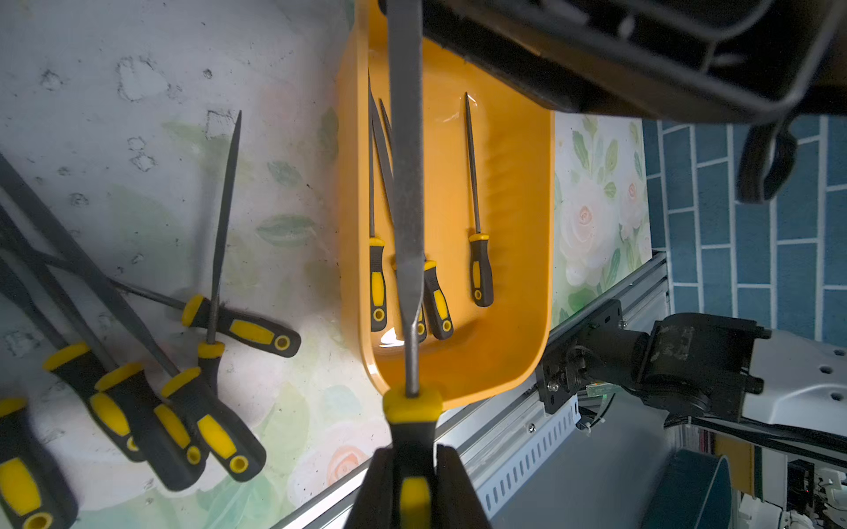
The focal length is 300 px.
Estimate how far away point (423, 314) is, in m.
0.234
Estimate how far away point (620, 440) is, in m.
0.453
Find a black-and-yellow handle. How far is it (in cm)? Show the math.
Location: (227, 436)
Endpoints: (176, 376), (258, 473)
Size in the image = √((258 - 176)² + (473 - 376)²) = 127 px
True size ≈ 6.0 cm
Distance from the camera = focal length × true size / size in the image = 300 × 6.0 / 127 = 14.2 cm
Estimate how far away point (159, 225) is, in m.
0.152
